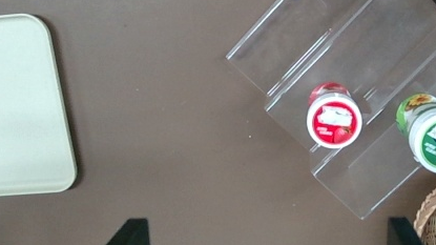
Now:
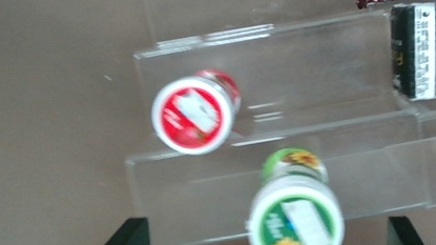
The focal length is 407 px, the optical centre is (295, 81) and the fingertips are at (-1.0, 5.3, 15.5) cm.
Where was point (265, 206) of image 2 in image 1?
[419, 142]
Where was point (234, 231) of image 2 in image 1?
[407, 172]
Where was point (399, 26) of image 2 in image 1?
out of view
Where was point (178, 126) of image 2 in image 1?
[330, 133]
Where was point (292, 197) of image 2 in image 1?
[431, 126]
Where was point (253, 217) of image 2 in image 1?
[416, 152]
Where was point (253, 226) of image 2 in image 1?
[420, 157]
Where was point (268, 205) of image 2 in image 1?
[420, 140]
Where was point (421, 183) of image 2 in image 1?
out of view
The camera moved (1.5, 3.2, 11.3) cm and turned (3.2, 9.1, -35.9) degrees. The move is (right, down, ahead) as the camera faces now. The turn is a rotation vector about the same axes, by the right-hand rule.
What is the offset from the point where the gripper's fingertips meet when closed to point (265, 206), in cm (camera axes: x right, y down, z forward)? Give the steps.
In image 1: (419, 142)
Lens distortion: small
Without the rotation = (419, 142) rotated by (-3.2, -9.1, 35.9) degrees = (292, 203)
Shift in x = 292 - 265 = 27 px
Pixels from centre = 292 - 295 = -3 px
Depth = (focal length × move right - pixels from centre × move ahead) / shift = (407 × 1.5 - (-3) × 11.3) / 27 = (610.5 - (-33.9)) / 27 = 644.4 / 27 = 23.9 cm
Right of the camera = (x - centre x) × depth / focal length = (265 - 295) × 23.9 / 407 = -1.8 cm
Down from the camera = (y - centre y) × depth / focal length = (206 - 81) × 23.9 / 407 = 7.3 cm
Offset = (right, down, depth) - fingertips = (-1.8, 7.3, 23.9) - (-1.0, 5.3, 15.5) = (-0.8, 2.0, 8.4) cm
If I closed now, would that point be between the fingertips? no
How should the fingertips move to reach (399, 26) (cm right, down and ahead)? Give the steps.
In image 1: out of view, so can't triangulate
Depth by eye ≈ 33.2 cm
Right of the camera = (x - centre x) × depth / focal length = (399 - 295) × 33.2 / 407 = 8.5 cm
Down from the camera = (y - centre y) × depth / focal length = (26 - 81) × 33.2 / 407 = -4.5 cm
Offset = (right, down, depth) - fingertips = (8.5, -4.5, 33.2) - (-1.0, 5.3, 15.5) = (9.5, -9.8, 17.7) cm
If I closed now, would that point be between the fingertips? no
